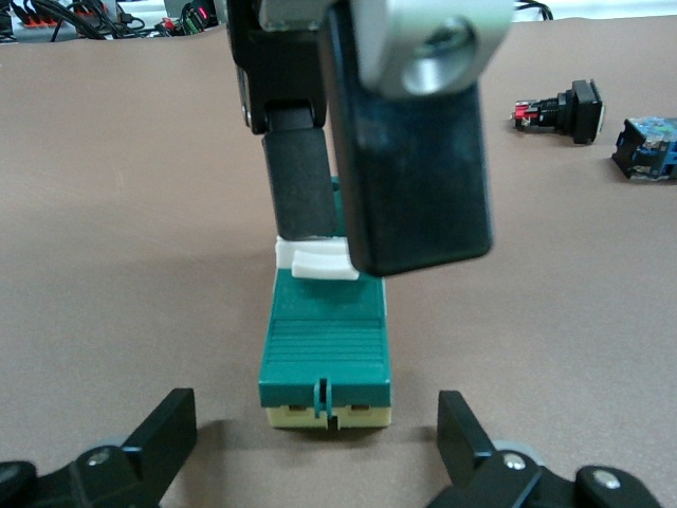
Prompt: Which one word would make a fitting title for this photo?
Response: Robotics

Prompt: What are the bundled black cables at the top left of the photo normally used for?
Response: They are normally used to carry power or signals between pieces of equipment.

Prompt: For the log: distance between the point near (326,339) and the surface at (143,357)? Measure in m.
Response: 0.089 m.

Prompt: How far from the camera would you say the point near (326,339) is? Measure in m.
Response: 0.145 m.

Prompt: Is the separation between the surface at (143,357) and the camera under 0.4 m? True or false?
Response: True.

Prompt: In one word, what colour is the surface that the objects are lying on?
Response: Brown

